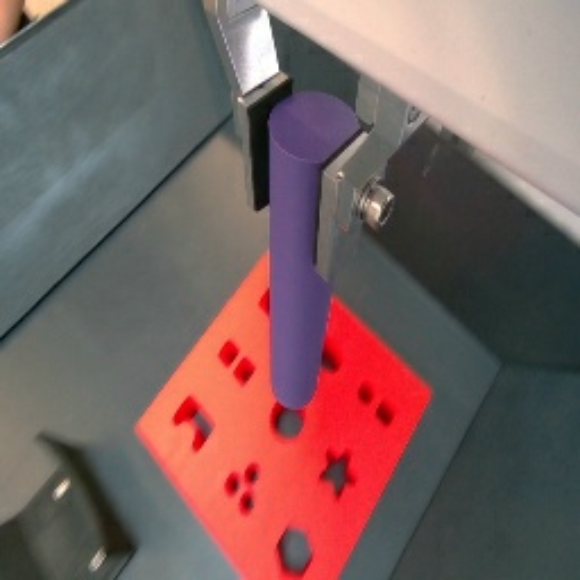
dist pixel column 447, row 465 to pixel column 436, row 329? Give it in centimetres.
roughly 12.6 centimetres
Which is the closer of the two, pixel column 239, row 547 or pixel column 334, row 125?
pixel column 334, row 125
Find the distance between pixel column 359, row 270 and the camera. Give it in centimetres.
roughly 49.1 centimetres
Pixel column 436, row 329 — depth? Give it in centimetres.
roughly 45.8 centimetres
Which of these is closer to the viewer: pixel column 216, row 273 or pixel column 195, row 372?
pixel column 195, row 372
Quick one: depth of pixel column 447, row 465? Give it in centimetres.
roughly 40.4 centimetres
